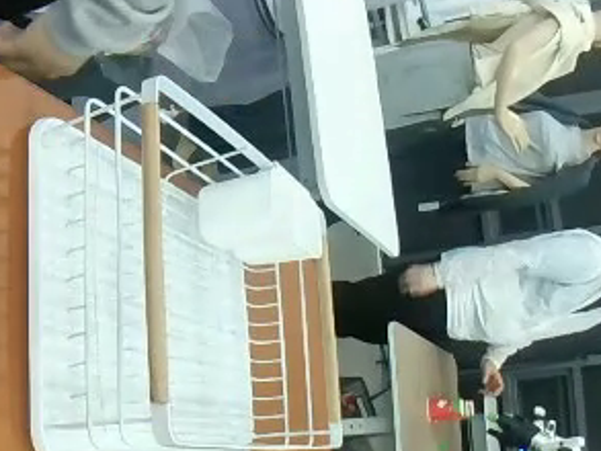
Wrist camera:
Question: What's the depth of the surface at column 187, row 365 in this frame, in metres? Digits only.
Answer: 0.789

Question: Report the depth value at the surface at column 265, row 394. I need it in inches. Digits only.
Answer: 39.2

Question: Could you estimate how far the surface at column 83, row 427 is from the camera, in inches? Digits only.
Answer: 24.3

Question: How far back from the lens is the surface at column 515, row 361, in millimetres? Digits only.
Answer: 4865

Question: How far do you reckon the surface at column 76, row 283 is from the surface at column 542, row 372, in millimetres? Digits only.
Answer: 4569

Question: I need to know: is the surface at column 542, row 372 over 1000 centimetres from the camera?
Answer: nope

